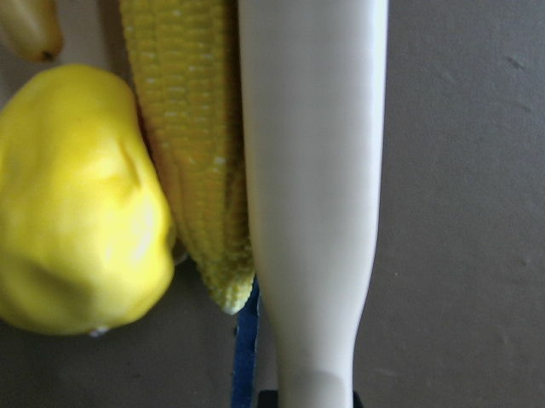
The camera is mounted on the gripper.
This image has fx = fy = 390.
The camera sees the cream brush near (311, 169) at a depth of 9.8 centimetres.
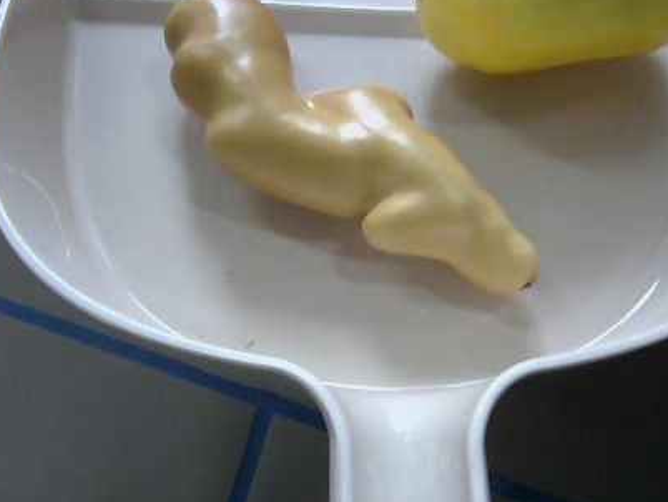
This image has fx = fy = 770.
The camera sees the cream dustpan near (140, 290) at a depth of 22.4 centimetres.
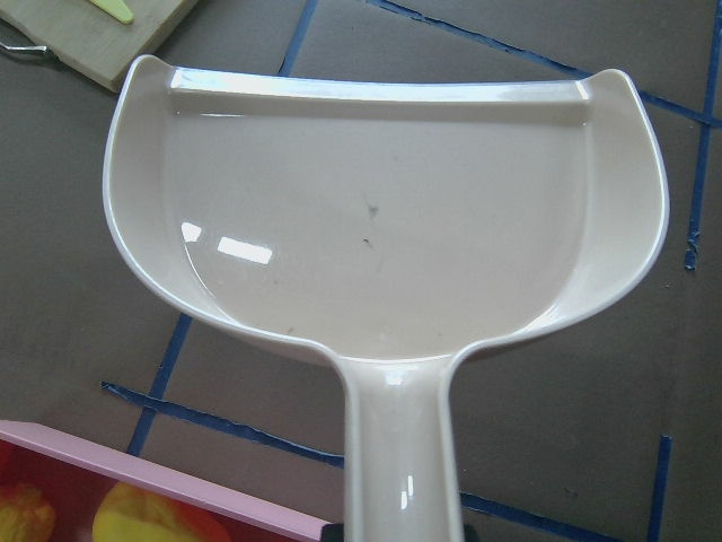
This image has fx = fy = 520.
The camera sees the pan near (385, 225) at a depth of 24.1 centimetres.
